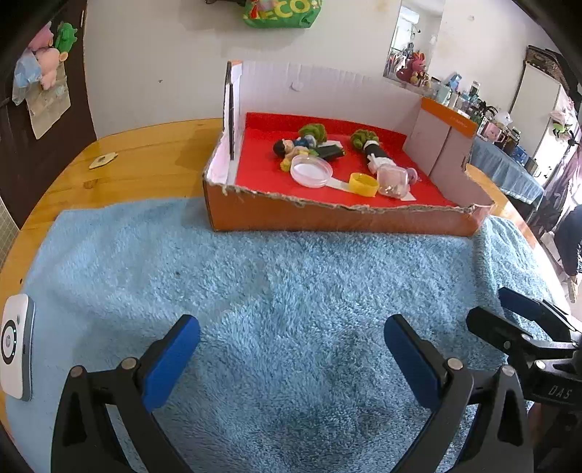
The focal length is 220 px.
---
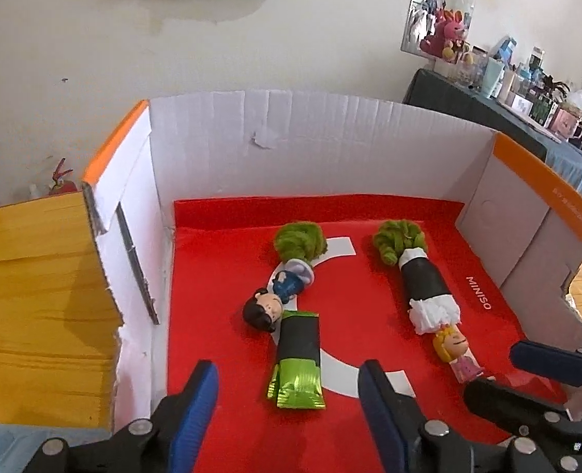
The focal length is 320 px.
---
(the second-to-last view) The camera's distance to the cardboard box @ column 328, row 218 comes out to 145 mm.
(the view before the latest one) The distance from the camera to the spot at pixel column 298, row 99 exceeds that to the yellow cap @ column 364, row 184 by 57 mm.
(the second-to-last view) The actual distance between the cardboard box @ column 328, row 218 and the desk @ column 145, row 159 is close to 256 mm.
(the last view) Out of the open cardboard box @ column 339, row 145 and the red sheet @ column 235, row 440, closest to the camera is the red sheet.
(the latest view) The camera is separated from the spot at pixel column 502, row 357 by 171 mm.
